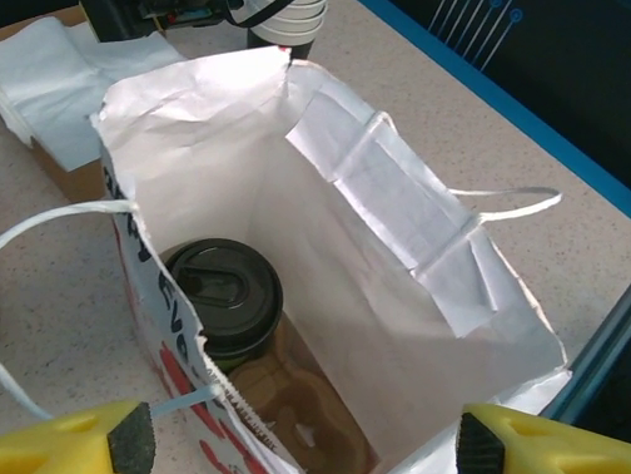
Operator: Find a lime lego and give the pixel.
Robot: no lime lego in this image
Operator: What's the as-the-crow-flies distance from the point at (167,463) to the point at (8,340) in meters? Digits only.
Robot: 0.169
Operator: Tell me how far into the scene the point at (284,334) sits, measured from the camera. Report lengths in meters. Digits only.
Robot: 0.405
